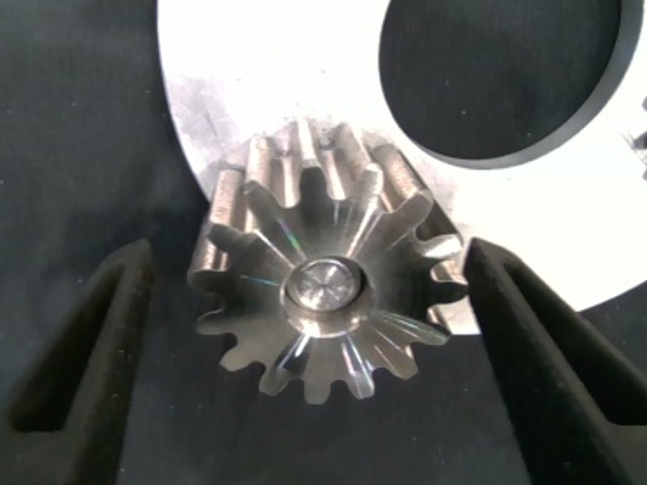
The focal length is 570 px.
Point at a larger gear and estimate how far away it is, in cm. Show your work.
Location: (327, 300)
Edges: (204, 227), (441, 303)
Span in the image = √((441 - 204)² + (303 - 227)²) = 249 px
Real span ≈ 4.6 cm
Depth = focal length · real span / span in the image = 570 · 4.6 / 249 = 10.5 cm
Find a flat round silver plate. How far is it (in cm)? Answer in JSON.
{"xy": [266, 55], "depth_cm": 11.3}
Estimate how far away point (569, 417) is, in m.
0.081
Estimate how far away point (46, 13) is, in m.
0.120
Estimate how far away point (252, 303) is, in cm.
10.6
